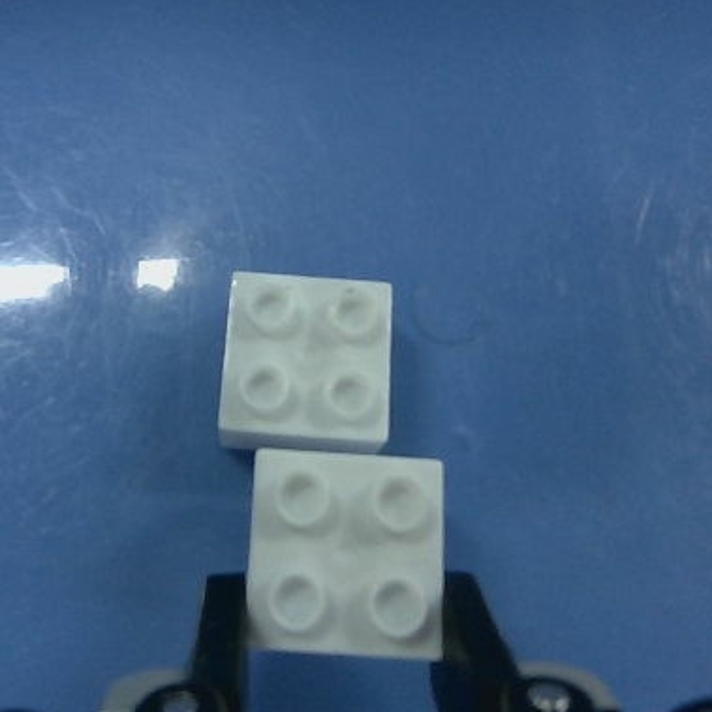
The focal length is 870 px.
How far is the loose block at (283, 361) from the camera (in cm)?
16.9
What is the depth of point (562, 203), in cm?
20.0
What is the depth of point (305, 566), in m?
0.143
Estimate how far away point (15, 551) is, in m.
0.172
